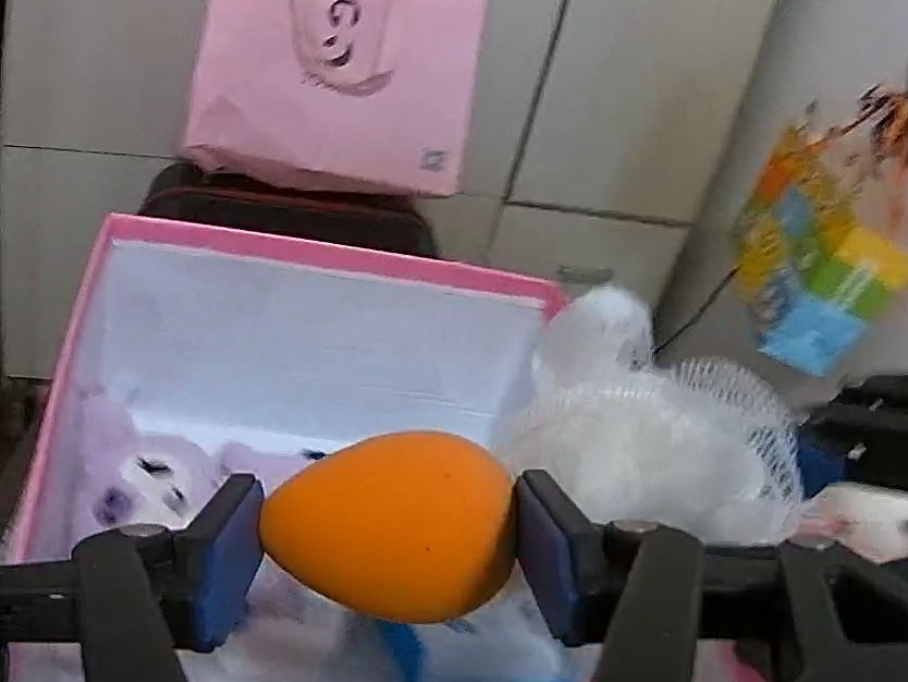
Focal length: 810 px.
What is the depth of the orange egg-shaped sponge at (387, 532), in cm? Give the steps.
Physical span: about 3.4 cm
Endpoints: (387, 435), (387, 619)
Apparent span = 619 - 435 = 184 px
Distance = focal length * physical span / apparent span = 810 * 3.4 / 184 = 15.0 cm
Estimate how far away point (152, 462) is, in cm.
29.5
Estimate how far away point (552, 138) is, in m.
1.128
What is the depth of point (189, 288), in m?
0.344
